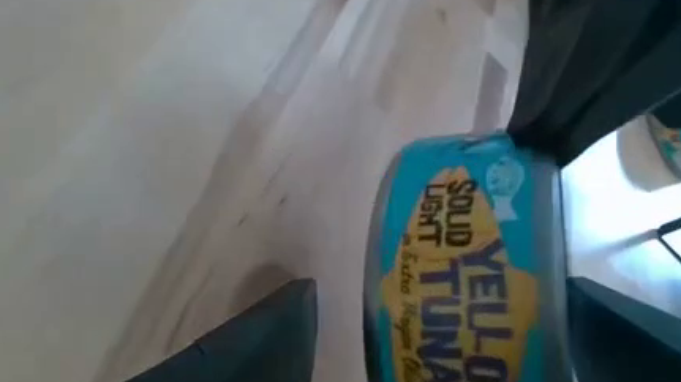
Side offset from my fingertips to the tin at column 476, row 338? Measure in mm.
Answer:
Right by 3 millimeters.
